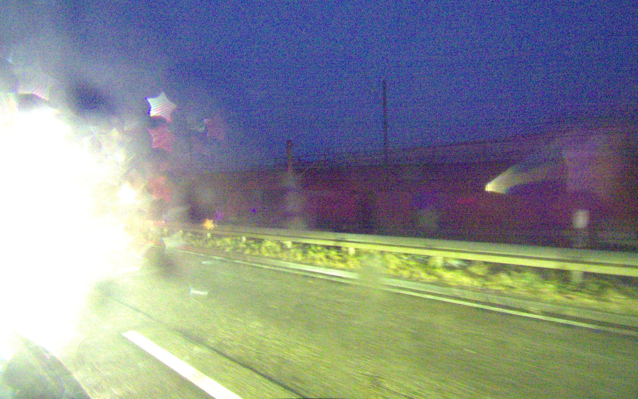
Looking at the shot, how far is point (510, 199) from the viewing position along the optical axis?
70.0ft

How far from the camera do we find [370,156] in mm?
28824

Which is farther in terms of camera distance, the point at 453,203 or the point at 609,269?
the point at 453,203

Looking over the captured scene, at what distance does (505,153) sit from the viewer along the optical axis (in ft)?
70.7

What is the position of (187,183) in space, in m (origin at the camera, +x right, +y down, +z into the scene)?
(-13.31, -1.53, 34.92)

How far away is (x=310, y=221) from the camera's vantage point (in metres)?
34.4

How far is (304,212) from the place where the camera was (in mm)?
34807

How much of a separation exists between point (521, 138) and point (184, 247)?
67.8 ft

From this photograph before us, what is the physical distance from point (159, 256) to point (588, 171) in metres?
15.6

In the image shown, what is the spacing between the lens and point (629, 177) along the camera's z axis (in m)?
12.1

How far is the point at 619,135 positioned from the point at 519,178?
8.37 m

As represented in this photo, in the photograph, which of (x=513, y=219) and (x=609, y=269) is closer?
(x=609, y=269)

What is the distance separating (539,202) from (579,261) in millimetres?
18821

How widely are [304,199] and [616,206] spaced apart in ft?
79.3

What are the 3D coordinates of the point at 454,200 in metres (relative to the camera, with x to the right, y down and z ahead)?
(10.12, 0.13, 23.85)

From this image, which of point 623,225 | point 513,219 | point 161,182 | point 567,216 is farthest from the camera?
point 161,182

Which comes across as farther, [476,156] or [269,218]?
[269,218]

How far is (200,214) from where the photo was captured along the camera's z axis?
5126cm

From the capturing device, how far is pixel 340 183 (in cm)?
2244

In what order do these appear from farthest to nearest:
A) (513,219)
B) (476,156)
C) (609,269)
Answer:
(476,156) > (513,219) > (609,269)

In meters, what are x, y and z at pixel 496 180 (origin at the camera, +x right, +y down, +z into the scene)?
(8.63, -0.82, 15.68)

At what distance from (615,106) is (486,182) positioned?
8614mm

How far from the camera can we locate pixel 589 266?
14.2 feet
